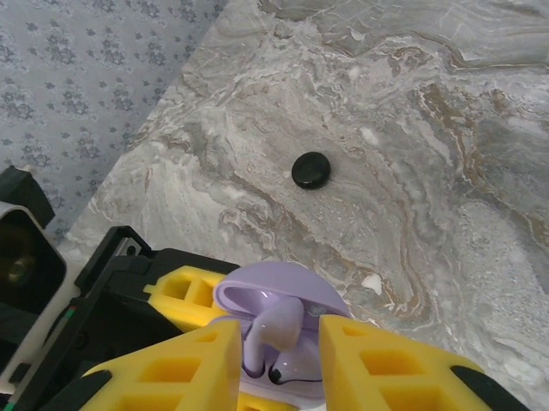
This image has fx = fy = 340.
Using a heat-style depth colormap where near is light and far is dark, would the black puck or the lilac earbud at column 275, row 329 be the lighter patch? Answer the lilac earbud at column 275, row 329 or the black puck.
the lilac earbud
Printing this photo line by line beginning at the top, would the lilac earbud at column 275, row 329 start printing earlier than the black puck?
no
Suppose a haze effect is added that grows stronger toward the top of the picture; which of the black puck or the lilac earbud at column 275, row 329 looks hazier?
the black puck
